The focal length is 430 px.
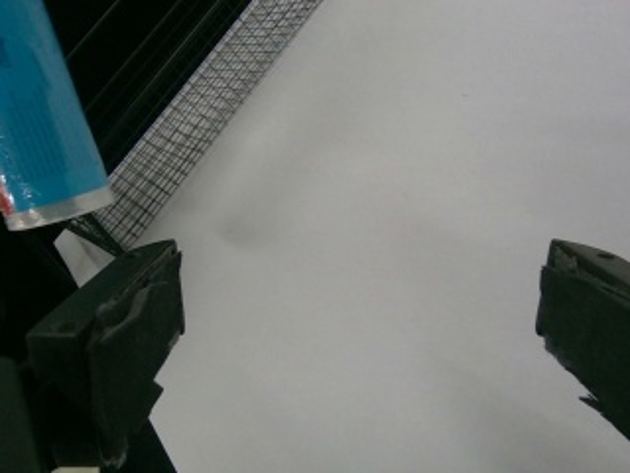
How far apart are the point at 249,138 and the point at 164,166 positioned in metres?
0.117

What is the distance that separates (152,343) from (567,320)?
0.080 m

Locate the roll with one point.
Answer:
[2, 109]

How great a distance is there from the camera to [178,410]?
0.266m

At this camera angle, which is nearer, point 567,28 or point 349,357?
point 349,357

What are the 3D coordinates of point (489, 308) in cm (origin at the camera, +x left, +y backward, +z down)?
(-7.9, -19.2, 3.2)

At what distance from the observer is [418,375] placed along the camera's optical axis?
194 mm

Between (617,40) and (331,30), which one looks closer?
(617,40)

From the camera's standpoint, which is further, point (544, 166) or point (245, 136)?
point (245, 136)

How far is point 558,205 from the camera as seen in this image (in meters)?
0.197

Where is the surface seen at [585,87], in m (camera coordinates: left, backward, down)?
(-0.142, -0.219, -0.078)

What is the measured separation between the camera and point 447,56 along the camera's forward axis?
0.954ft

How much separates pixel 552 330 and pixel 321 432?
0.147 metres

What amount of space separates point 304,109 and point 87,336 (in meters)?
0.318

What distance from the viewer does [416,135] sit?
0.271 m

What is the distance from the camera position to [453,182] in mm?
236

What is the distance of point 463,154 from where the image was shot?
24.2cm

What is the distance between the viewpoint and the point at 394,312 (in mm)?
217
